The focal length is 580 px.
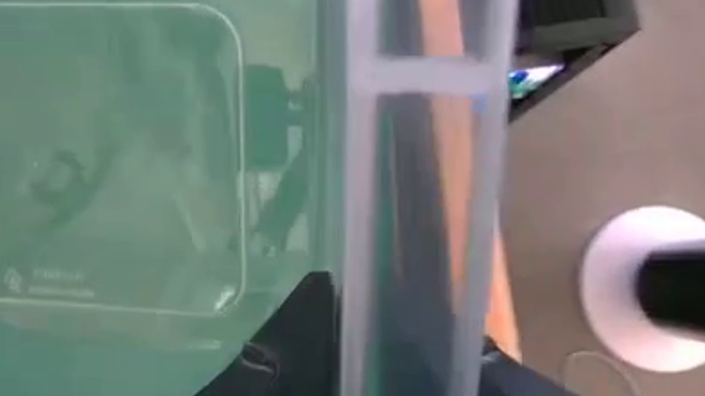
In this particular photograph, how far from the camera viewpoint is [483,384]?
6.7cm

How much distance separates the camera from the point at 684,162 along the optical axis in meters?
1.124

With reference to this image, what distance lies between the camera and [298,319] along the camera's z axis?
0.084 metres

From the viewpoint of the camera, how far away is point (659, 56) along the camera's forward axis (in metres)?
1.150
